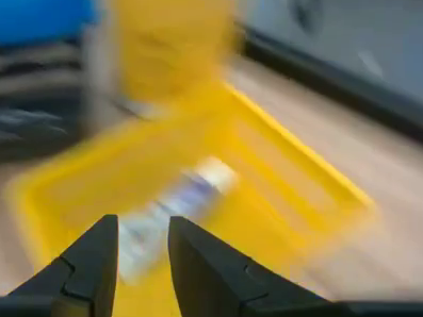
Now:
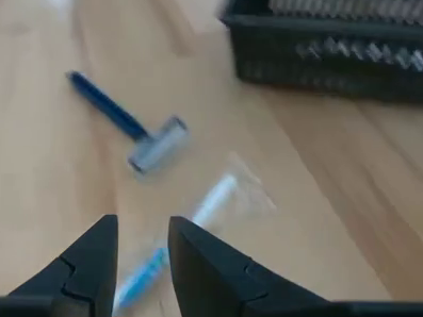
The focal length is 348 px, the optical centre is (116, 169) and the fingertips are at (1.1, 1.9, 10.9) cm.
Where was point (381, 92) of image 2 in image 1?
[36, 149]
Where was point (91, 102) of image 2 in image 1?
out of view
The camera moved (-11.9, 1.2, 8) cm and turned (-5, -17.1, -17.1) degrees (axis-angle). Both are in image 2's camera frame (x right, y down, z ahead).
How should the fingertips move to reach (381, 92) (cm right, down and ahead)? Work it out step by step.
In image 1: (36, 149)
Lens distortion: small
Corrected for the turn = (36, 149) rotated by (5, 17.1, 17.1) degrees = (153, 112)
Parallax in x = 153 - 381 = -228 px
Pixels from centre = 153 - 116 = 37 px
Depth = (focal length · move right - pixels from centre · move ahead) / parallax = (348 · (-11.9) - 37 · 8) / (-228) = (-4141.2 - 296) / (-228) = -4437.2 / (-228) = 19.5 cm
Right of the camera ≈ 15.1 cm
Down from the camera ≈ -4.4 cm
Offset = (right, down, depth) - fingertips = (15.1, -4.4, 19.5) - (1.1, 1.9, 10.9) = (14.0, -6.3, 8.6) cm
Would closing now pinch that exact spot? no
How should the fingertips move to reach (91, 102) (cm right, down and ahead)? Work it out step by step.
In image 1: out of view, so can't triangulate
Estimated depth ≈ 25.7 cm
Right of the camera = (x - centre x) · depth / focal length = (91 - 116) · 25.7 / 348 = -1.8 cm
Down from the camera = (y - centre y) · depth / focal length = (102 - 169) · 25.7 / 348 = -4.9 cm
Offset = (right, down, depth) - fingertips = (-1.8, -4.9, 25.7) - (1.1, 1.9, 10.9) = (-2.9, -6.8, 14.8) cm
Would closing now pinch that exact spot? no
